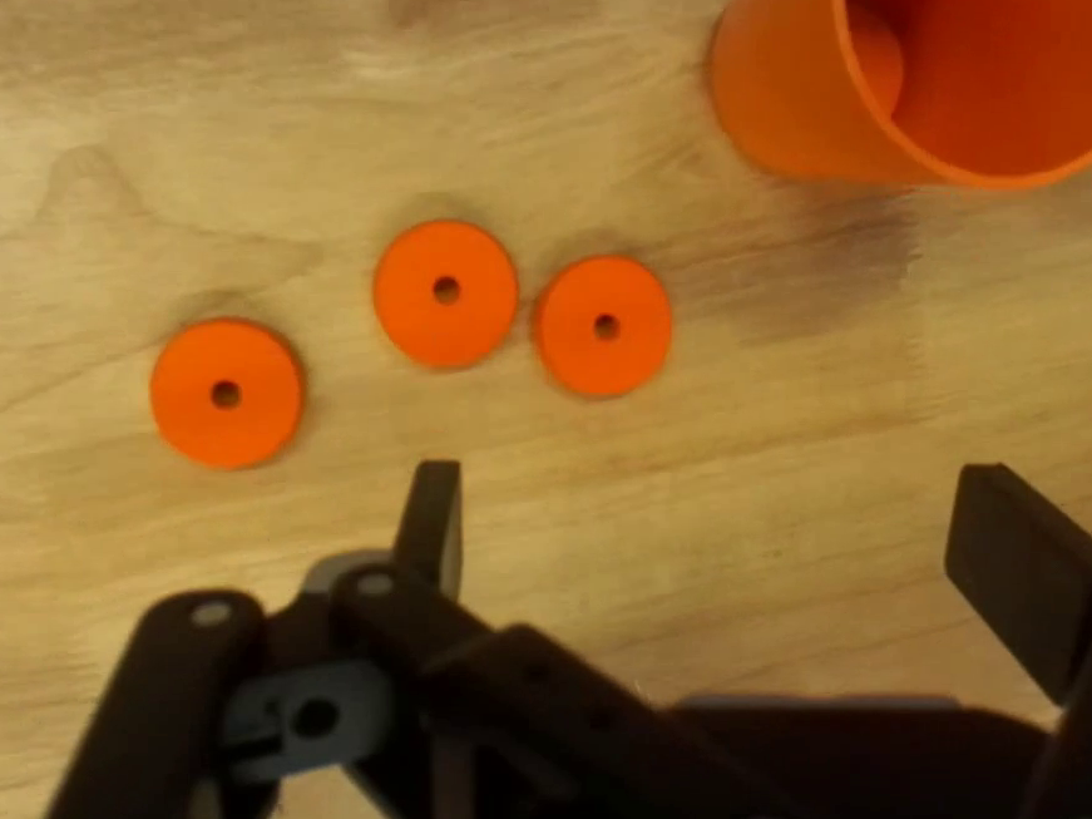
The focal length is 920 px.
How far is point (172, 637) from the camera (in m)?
0.103
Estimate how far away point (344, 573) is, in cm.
11.7
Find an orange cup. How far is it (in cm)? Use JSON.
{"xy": [933, 58], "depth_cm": 24.3}
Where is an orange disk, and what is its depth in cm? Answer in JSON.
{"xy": [225, 378], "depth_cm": 22.3}
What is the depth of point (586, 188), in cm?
24.6
